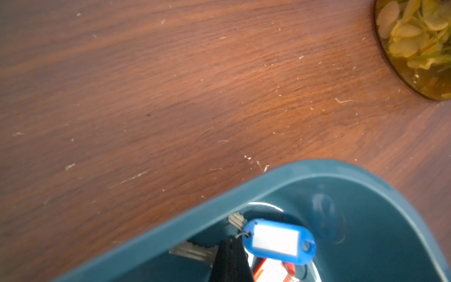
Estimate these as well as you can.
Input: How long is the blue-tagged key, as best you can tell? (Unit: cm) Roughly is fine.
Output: approximately 4 centimeters
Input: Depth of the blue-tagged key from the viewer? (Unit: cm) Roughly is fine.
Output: approximately 9 centimeters
